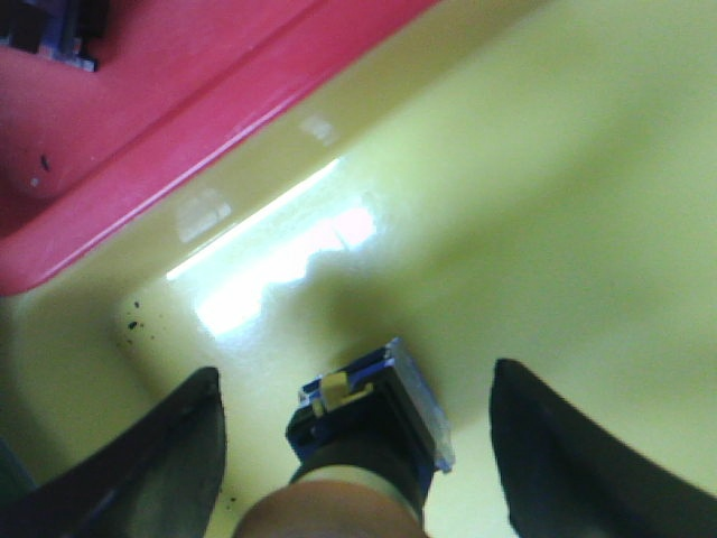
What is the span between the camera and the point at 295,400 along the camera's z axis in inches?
6.80

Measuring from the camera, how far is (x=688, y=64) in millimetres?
146

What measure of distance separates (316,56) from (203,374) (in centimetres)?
7.4

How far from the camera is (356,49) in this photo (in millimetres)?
124

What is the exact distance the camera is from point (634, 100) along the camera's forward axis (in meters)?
0.149

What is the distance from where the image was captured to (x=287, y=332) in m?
0.170

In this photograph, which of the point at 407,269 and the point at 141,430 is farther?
the point at 407,269

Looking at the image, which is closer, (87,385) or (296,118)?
(296,118)

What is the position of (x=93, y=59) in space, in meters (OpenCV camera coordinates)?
(-0.073, -0.055, 0.156)

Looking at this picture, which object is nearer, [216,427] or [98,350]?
[216,427]

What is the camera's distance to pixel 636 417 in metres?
0.160

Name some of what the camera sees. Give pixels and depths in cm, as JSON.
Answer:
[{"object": "yellow button", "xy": [335, 389], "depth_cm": 13.6}, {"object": "red tray", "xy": [169, 101], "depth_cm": 16.1}, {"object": "yellow tray", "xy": [560, 168], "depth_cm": 15.3}]

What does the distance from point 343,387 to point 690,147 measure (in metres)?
0.112

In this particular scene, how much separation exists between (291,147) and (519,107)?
0.063m

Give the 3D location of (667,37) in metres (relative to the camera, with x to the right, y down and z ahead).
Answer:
(0.082, -0.057, 0.145)

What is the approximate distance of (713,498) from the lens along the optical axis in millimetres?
66

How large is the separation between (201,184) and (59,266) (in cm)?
4.1

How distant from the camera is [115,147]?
0.164m
